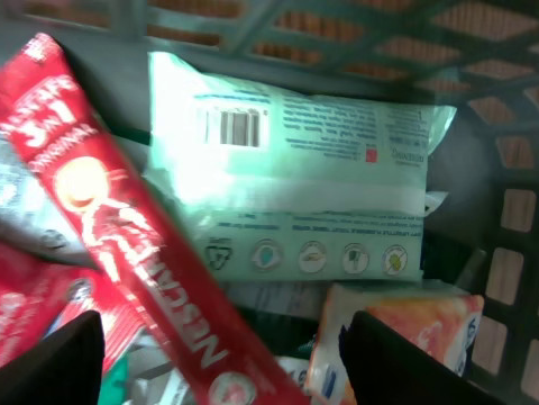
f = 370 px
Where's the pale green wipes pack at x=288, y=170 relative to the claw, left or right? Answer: Right
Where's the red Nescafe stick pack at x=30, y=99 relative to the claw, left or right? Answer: Left
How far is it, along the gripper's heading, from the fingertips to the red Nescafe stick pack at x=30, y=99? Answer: About 5 centimeters
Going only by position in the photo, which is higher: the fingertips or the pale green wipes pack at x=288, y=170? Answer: The pale green wipes pack at x=288, y=170
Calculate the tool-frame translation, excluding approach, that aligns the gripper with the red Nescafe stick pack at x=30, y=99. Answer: 6 centimeters to the left; 5 centimeters up
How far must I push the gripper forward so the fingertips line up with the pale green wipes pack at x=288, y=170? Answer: About 5 centimeters
